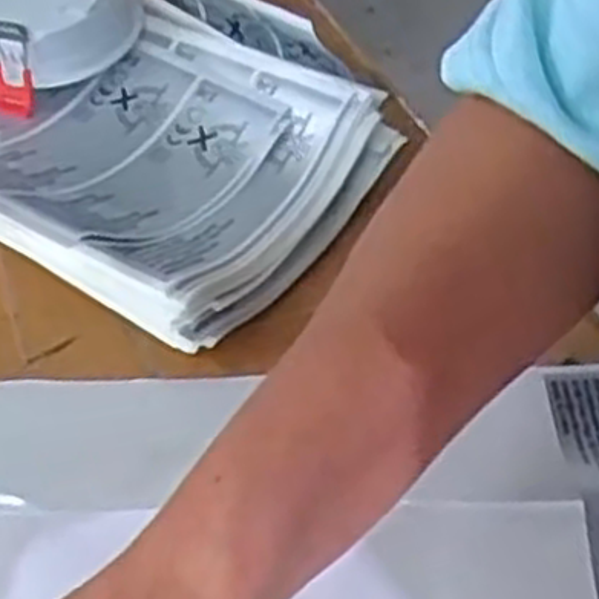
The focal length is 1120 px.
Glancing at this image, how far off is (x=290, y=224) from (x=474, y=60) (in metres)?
0.11

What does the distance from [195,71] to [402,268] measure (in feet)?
0.69

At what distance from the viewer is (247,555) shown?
0.22 metres

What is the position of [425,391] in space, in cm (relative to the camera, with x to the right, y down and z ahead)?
(3.0, 2.3, 27.5)

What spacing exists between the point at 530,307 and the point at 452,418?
1.76 inches

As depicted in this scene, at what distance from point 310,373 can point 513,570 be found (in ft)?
0.37

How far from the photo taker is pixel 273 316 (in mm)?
414

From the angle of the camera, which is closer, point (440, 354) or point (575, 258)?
point (440, 354)

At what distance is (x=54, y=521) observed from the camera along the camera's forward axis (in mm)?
335

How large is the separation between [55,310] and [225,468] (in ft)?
0.65

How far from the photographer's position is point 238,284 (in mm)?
399

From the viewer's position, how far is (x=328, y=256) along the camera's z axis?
1.417ft

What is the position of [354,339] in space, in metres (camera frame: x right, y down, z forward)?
(0.013, 0.010, 0.267)

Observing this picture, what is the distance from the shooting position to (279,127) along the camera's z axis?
0.44 m

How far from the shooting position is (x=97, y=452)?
0.36m

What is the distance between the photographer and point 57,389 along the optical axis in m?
0.39

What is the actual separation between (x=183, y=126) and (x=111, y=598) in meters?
0.28

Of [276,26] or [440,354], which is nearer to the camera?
[440,354]

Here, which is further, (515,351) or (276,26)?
(276,26)

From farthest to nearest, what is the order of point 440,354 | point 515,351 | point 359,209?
point 359,209, point 515,351, point 440,354

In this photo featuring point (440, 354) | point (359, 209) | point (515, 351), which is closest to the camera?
point (440, 354)

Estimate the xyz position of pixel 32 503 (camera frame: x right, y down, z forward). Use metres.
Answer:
(-0.082, 0.063, 0.338)

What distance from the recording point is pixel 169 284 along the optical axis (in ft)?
1.24
